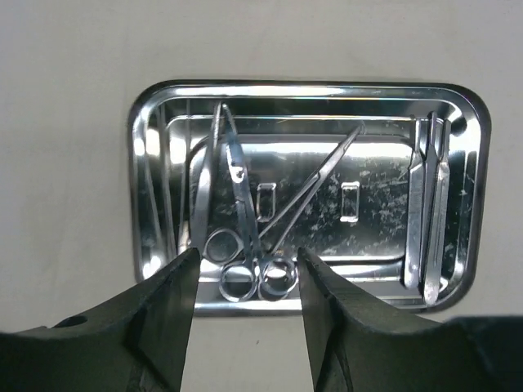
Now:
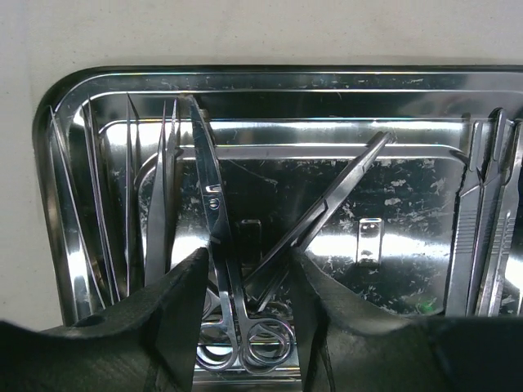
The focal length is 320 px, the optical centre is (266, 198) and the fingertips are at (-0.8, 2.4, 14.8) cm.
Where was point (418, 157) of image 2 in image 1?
[381, 143]
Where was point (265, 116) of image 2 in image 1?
[278, 114]
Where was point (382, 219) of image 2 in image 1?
[357, 185]
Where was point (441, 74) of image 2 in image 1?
[393, 88]
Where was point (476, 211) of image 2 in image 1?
[422, 181]
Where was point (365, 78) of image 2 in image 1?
[344, 90]
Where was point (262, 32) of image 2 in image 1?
[277, 60]
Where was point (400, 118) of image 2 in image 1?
[368, 116]
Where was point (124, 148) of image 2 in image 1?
[183, 134]
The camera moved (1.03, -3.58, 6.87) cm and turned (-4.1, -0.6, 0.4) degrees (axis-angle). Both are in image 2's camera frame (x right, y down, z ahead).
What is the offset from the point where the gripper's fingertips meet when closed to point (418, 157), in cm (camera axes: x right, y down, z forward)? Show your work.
Match in image 1: (381, 143)
Lens distortion: small
With the camera's turn undone = (381, 143) rotated by (4.1, 0.6, -0.4) degrees = (386, 118)
Disparity in y = 118 − 157 = -39 px
Pixels from centre = 118 − 198 = -80 px
Depth = (focal length × move down − pixels from centre × move ahead) / disparity = (320 × (-3.58) − (-80) × 6.87) / (-39) = (-1145.6 − (-549.6)) / (-39) = -596 / (-39) = 15.3 cm
Right of the camera = (x − centre x) × depth / focal length = (418 − 266) × 15.3 / 320 = 7.3 cm
Down from the camera = (y − centre y) × depth / focal length = (157 − 198) × 15.3 / 320 = -2.0 cm
From the fingertips = (right, down, depth) − fingertips = (7.3, -2.0, 15.3) − (-0.8, 2.4, 14.8) = (8.1, -4.4, 0.5) cm
Between the fingers? no
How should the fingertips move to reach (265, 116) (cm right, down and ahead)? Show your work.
Match in image 1: (278, 114)
Lens distortion: small
With the camera's turn undone = (278, 114) rotated by (4.1, 0.6, -0.4) degrees = (281, 89)
Disparity in y = 89 − 116 = -27 px
Pixels from centre = 89 − 198 = -109 px
Depth = (focal length × move down − pixels from centre × move ahead) / disparity = (320 × (-3.58) − (-109) × 6.87) / (-27) = (-1145.6 − (-748.83)) / (-27) = -396.77 / (-27) = 14.7 cm
Right of the camera = (x − centre x) × depth / focal length = (265 − 266) × 14.7 / 320 = 0.0 cm
Down from the camera = (y − centre y) × depth / focal length = (116 − 198) × 14.7 / 320 = -3.8 cm
From the fingertips = (right, down, depth) − fingertips = (0.0, -3.8, 14.7) − (-0.8, 2.4, 14.8) = (0.8, -6.2, -0.1) cm
Between the fingers? no
